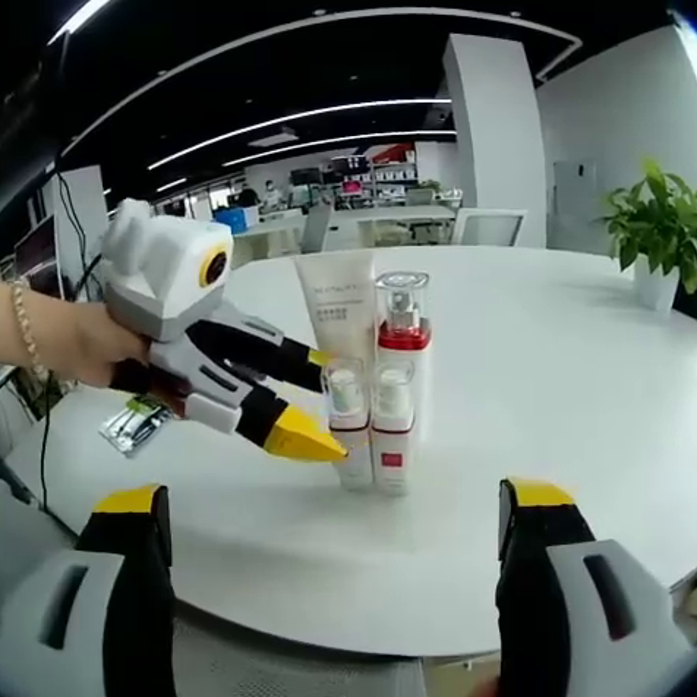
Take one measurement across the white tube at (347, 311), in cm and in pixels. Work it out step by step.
Real span ≈ 4.9 cm
Edge pixels: (310, 313), (374, 311)
Span in pixels = √((374 − 310)² + (313 − 311)²) = 64 px
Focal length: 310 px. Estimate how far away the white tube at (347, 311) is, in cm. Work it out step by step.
Distance from the camera = focal length × real span ÷ span in pixels = 310 × 4.9 ÷ 64 = 23.7 cm
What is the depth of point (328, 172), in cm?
441.2
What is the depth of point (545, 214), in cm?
201.6
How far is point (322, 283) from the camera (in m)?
0.227
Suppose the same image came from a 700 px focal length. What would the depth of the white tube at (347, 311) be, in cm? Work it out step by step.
Distance from the camera = focal length × real span ÷ span in pixels = 700 × 4.9 ÷ 64 = 53.6 cm
